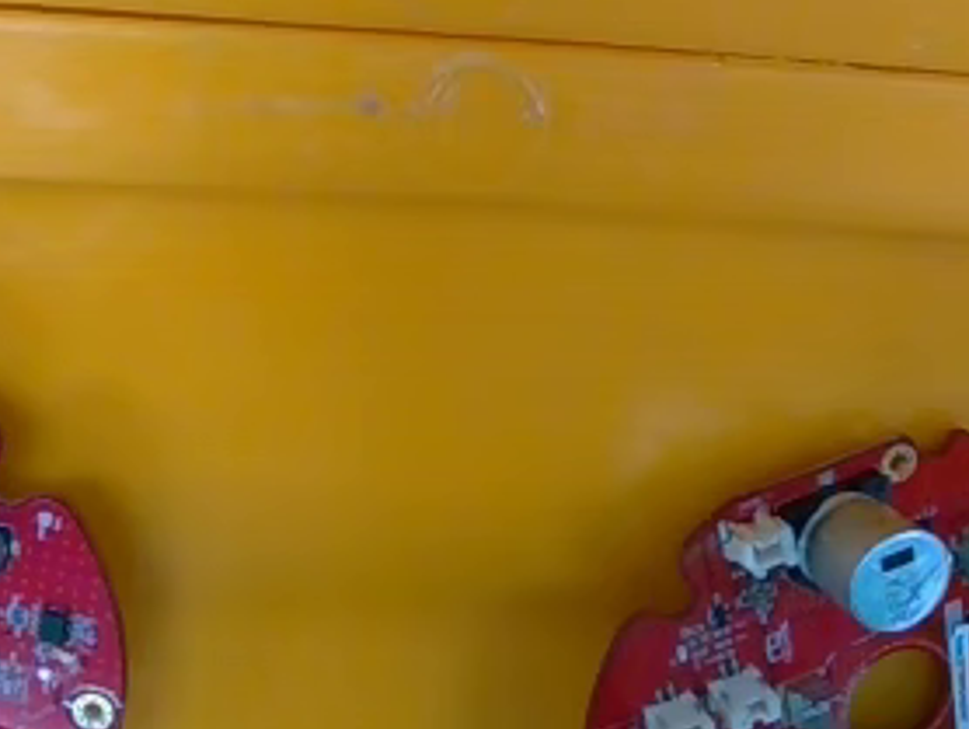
Query: depth from camera for the silver capacitor at <869, 559>
In centimeters, please.
Result: approximately 18.9 centimetres
Query: Edge to edge, how wide is the silver capacitor at <869, 559>, in centimeters?
Result: approximately 2.1 centimetres
